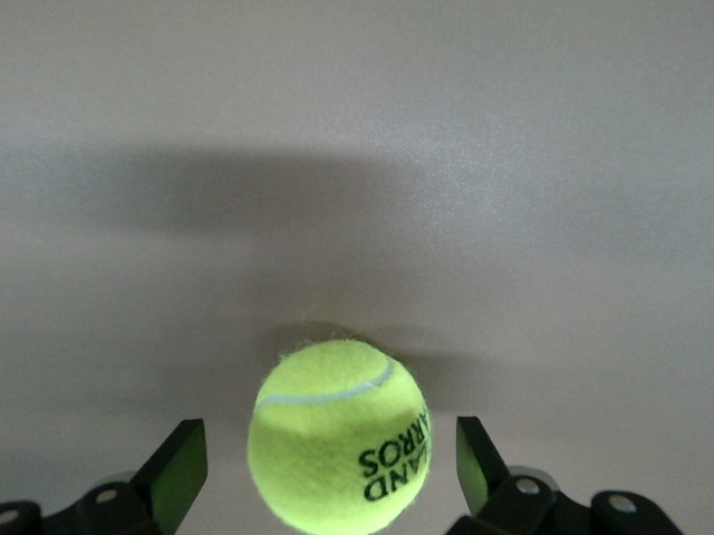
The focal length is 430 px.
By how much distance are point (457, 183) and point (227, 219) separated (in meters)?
0.09

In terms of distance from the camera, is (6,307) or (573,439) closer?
(6,307)

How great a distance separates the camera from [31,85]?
0.533ft

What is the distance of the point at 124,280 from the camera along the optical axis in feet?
0.58

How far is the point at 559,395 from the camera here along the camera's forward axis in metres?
0.19

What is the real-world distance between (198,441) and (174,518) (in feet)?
0.08

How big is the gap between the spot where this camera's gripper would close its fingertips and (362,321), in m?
0.04

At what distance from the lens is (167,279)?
178 millimetres

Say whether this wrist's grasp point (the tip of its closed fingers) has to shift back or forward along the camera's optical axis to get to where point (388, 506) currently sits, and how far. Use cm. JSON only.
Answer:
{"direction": "back", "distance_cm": 2.7}

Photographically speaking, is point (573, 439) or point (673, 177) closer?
point (673, 177)

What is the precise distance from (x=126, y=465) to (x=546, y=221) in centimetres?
21.3

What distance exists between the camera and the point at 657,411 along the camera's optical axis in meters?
0.20

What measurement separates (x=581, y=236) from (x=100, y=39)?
0.20m

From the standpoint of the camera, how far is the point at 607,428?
0.651 feet

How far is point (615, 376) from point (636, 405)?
19 millimetres

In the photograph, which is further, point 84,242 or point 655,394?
point 655,394

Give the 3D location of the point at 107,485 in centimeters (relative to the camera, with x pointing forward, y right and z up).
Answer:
(10.7, -6.3, -5.4)

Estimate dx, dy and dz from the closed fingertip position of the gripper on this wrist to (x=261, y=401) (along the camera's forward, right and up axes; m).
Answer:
(-0.011, -0.024, 0.013)

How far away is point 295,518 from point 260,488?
0.051 feet

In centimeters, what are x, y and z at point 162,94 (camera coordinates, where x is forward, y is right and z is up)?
(16.5, -7.6, 6.7)

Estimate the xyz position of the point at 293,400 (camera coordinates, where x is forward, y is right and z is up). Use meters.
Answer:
(0.145, -0.022, -0.044)

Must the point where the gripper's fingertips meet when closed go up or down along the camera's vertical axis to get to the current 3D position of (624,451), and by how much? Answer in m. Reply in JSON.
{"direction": "down", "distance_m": 0.026}

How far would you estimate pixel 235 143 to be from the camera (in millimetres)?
169

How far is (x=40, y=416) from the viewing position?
188mm

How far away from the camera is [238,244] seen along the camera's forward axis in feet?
0.58
